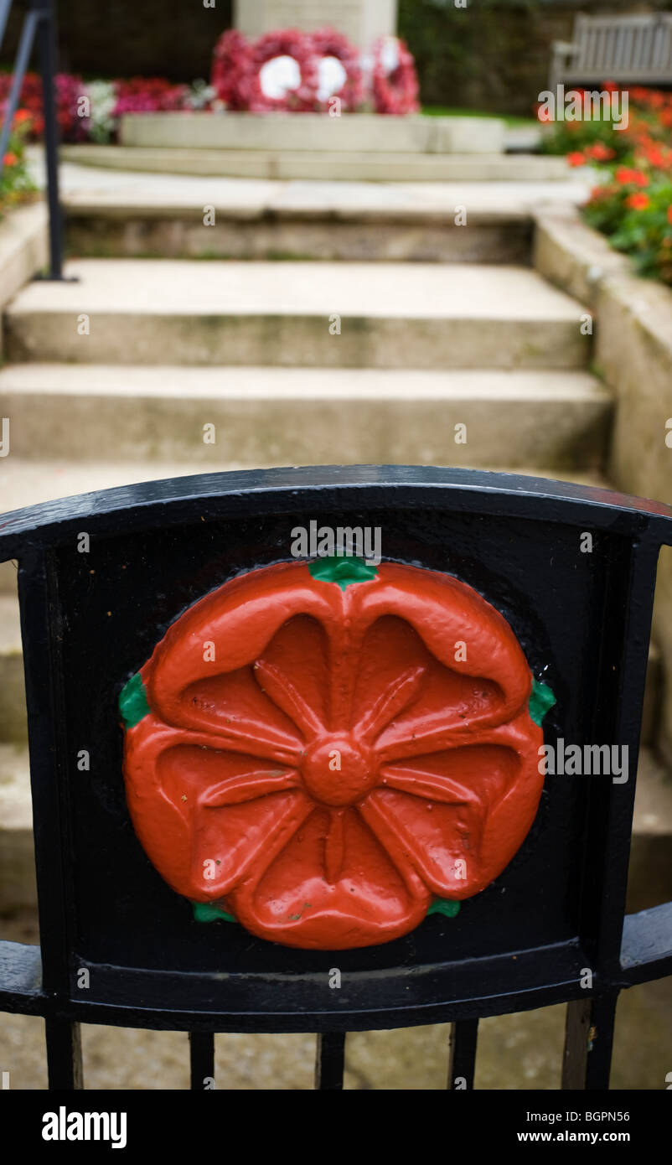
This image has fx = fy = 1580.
- What is the distance between the camera and the stone step at (301, 220)?
- 13.4 ft.
- For point (25, 357) and point (4, 968), whose distance to the camera is larger?
- Point (25, 357).
- Measure point (4, 968) to the stone step at (301, 220), straight line.
- 8.7 ft.
- Please tell me the depth of point (255, 546) as seen from the camera.
- 5.7 ft.
- At what distance from the camera does point (318, 792) appear?
- 5.9 ft.
